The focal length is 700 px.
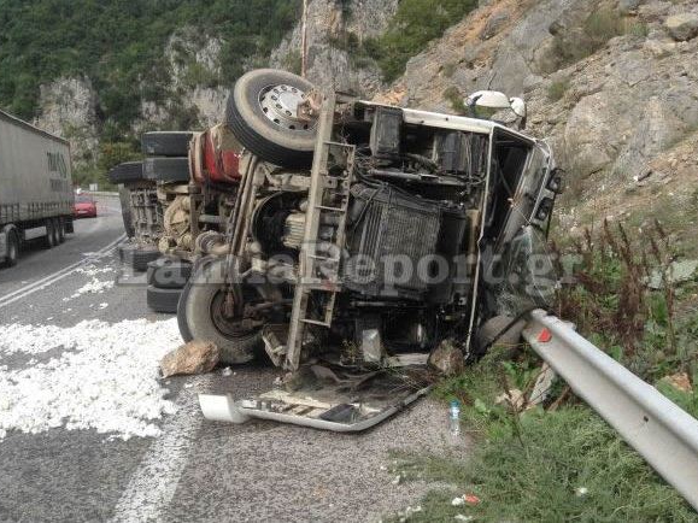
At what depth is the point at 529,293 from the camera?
4921 mm

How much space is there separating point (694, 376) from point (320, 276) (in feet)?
7.31

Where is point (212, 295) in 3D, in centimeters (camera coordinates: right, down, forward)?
(-111, 28, 572)

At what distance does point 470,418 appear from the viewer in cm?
404

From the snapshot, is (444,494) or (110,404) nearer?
(444,494)

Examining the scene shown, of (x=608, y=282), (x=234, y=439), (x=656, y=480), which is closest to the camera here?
(x=656, y=480)

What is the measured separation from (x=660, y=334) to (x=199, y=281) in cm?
345

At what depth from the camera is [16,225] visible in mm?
15108

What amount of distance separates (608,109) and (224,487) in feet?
36.1

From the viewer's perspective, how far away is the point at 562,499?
9.51 feet

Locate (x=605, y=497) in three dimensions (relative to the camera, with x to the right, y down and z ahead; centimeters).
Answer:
(106, 97, 289)

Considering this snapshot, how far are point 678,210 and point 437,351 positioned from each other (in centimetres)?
442

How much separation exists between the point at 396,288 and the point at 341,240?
473mm

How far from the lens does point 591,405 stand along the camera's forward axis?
3.41m

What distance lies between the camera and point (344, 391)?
15.5ft

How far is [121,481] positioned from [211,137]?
529cm

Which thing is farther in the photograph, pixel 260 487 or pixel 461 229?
pixel 461 229

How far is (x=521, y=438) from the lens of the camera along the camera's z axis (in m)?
3.48

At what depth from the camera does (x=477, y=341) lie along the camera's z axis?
16.4 feet

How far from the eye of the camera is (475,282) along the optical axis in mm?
4847

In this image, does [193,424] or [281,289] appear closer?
[193,424]

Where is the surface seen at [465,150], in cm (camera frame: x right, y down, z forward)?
(82, -78, 494)

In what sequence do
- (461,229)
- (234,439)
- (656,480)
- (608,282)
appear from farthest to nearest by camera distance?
(608,282) → (461,229) → (234,439) → (656,480)
